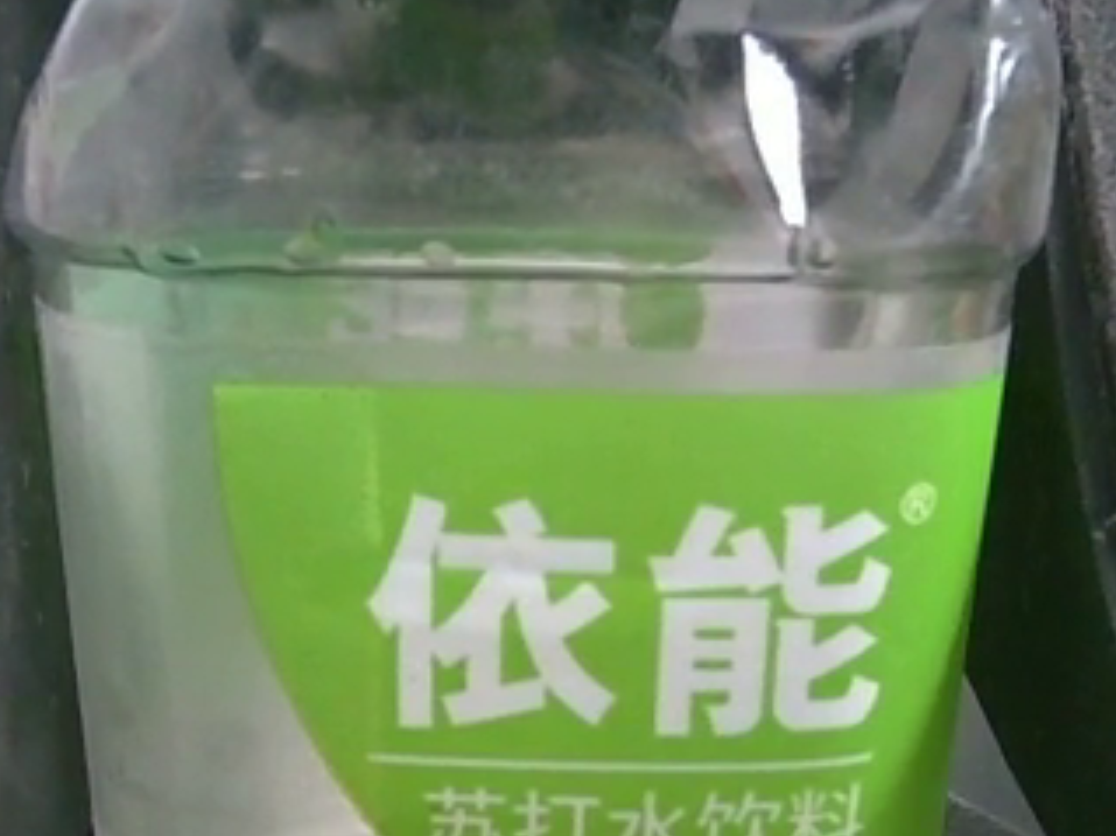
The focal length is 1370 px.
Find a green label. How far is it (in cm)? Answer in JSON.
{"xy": [613, 652], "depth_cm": 6.8}
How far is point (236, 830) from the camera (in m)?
0.073
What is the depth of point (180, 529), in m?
0.069
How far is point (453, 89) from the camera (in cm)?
6.4
